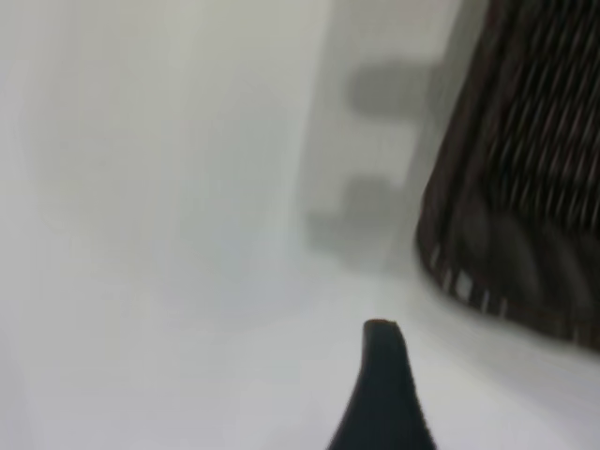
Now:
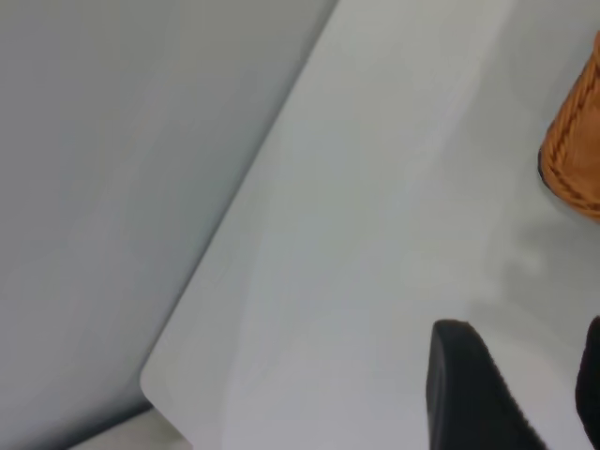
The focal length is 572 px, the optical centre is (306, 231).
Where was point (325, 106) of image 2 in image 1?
[37, 222]
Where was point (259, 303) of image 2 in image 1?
out of view
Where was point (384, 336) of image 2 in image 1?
out of view
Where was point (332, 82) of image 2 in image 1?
[32, 182]
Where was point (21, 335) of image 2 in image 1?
out of view
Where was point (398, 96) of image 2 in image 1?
[145, 178]
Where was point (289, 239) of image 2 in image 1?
[68, 435]
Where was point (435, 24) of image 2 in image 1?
[156, 50]
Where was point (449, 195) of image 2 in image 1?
[280, 310]
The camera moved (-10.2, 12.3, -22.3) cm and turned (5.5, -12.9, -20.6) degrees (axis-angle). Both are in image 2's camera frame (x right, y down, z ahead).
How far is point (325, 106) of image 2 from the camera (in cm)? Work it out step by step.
Match in image 1: (37, 222)
Lens distortion: small
With the camera's turn undone = (37, 222) rotated by (-5.5, 12.9, 20.6) degrees = (189, 210)
Shift in x = 189 - 325 = -136 px
Pixels from centre = 189 - 306 = -117 px
Depth = (focal length · move right - pixels from centre · move ahead) / shift = (572 · (-10.2) - (-117) · (-22.3)) / (-136) = (-5834.4 - 2609.1) / (-136) = -8443.5 / (-136) = 62.1 cm
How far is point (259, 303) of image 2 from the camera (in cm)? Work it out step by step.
Match in image 1: out of view, so can't triangulate
Estimated depth ≈ 66.7 cm
